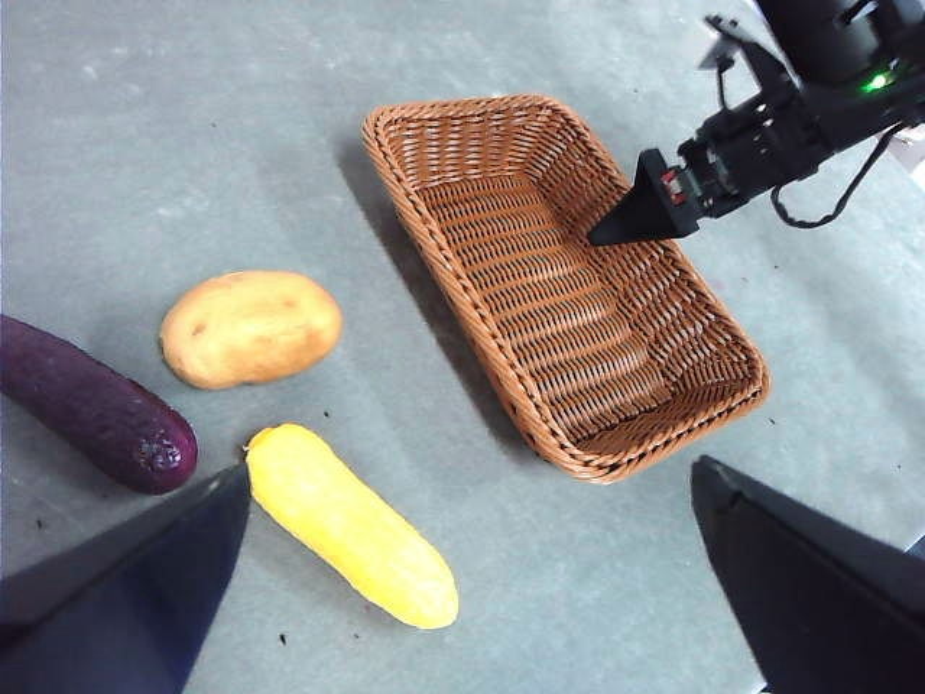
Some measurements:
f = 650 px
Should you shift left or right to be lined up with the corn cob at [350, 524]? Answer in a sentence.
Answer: Relative to my fingers, the corn cob at [350, 524] is on my left.
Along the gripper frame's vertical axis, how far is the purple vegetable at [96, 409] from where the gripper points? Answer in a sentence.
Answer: In gripper coordinates, the vertical correction needed to align with the purple vegetable at [96, 409] is 0.064 metres down.
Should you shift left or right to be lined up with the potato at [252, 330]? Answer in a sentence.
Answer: Relative to my fingers, the potato at [252, 330] is on my left.
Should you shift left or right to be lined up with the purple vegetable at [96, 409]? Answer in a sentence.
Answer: Relative to my fingers, the purple vegetable at [96, 409] is on my left.
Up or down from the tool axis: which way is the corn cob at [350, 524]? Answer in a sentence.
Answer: To aim directly at the corn cob at [350, 524], the end effector must shift, in its own frame, down.
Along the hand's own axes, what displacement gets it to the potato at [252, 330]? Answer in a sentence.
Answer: In the end effector's own frame, reaching the potato at [252, 330] takes a move of 0.116 metres left, 0.041 metres down and 0.212 metres forward.
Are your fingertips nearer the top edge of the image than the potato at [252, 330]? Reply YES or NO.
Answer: NO.
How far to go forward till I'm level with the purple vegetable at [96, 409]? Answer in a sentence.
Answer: The approach depth from the fingertips to the purple vegetable at [96, 409] is about 0.164 metres.
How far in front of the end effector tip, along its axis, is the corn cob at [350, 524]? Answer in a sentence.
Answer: Depth-wise, along the approach, the corn cob at [350, 524] lies in front of the fingers by 0.157 metres.
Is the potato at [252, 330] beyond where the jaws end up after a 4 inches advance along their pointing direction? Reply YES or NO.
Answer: YES
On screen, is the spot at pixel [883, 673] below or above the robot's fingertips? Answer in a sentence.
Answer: The spot at pixel [883, 673] appears below the robot's fingertips in the frame.
